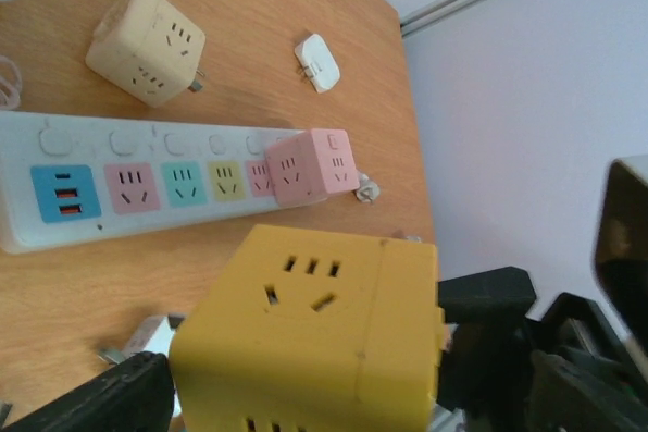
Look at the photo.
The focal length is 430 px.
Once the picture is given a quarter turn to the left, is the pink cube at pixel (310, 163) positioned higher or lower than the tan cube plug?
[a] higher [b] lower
[a] higher
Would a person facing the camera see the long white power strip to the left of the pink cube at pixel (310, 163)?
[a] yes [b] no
[b] no
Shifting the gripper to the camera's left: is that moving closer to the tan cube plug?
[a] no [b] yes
[b] yes
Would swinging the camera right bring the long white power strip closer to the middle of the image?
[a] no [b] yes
[a] no
